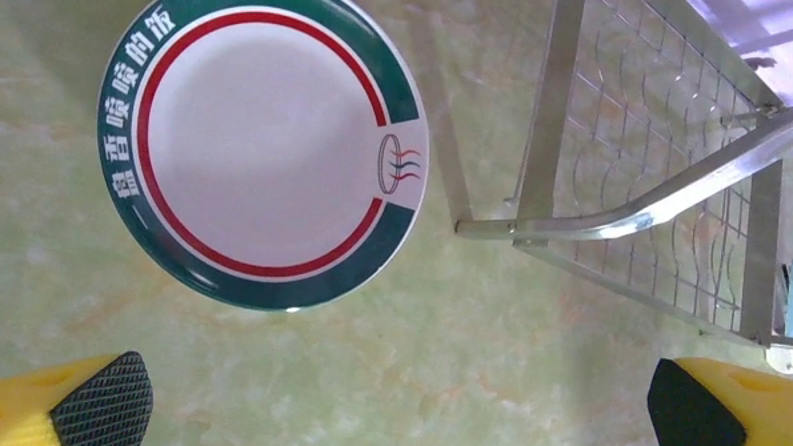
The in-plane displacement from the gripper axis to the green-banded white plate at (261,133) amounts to 3.4 inches to the left and 2.1 inches down.
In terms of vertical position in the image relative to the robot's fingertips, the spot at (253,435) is further down.
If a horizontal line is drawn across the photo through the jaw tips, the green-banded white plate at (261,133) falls above it.
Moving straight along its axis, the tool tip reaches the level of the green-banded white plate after 8.7 inches.
